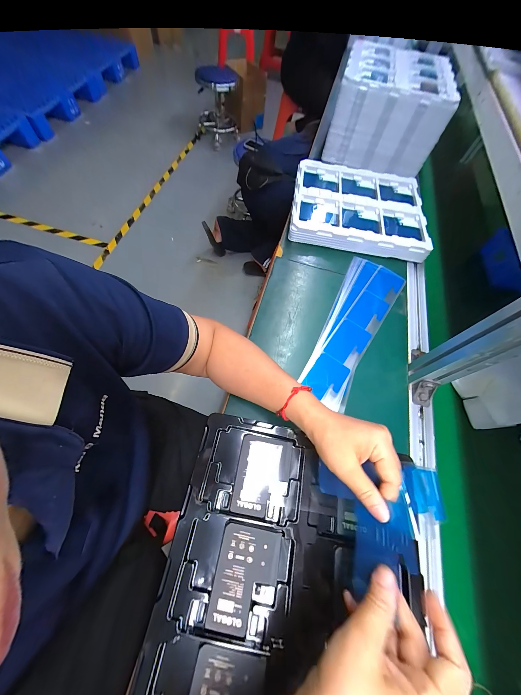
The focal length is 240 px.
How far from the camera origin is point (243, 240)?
1.43m

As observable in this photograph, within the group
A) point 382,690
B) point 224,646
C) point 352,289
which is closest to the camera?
point 382,690

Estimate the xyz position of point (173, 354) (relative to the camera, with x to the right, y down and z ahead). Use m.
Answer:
(-0.111, 0.009, 0.304)

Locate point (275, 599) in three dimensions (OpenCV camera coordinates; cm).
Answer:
(1.6, 26.7, 25.2)

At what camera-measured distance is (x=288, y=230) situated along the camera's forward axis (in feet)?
1.76

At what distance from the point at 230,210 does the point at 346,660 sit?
1.91 m

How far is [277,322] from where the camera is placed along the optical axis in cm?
45.1

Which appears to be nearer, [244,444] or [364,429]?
[364,429]

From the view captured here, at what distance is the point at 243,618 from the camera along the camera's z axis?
243 mm

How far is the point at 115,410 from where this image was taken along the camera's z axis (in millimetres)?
260

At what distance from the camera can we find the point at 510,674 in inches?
10.99

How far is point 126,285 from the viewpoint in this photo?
10.07 inches

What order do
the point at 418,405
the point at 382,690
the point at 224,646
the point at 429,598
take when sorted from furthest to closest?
the point at 418,405 > the point at 224,646 > the point at 429,598 > the point at 382,690

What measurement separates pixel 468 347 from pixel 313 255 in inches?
14.21

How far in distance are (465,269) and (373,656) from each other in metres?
0.68

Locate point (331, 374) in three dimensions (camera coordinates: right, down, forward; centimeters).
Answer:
(12.4, 4.8, 41.3)

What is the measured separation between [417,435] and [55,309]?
488 millimetres

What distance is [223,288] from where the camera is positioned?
1.57 meters

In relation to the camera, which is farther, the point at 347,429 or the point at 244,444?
the point at 244,444

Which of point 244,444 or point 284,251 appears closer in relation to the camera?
point 244,444

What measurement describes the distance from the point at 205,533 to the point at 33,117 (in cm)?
282.0

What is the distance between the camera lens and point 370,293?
49.4 cm

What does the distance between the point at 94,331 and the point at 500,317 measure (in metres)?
0.43
